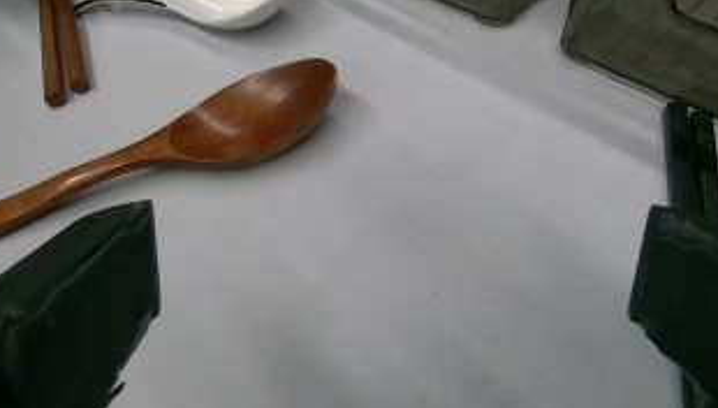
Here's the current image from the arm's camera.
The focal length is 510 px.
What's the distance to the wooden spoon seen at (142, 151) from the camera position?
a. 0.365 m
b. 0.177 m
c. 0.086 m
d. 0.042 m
b.

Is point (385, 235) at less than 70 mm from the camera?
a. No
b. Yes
a.

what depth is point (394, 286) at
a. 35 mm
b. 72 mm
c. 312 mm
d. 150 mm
d.

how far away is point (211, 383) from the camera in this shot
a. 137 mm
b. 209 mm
a.

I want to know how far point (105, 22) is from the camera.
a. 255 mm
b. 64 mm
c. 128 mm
a.

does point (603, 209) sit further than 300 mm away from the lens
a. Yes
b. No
b.

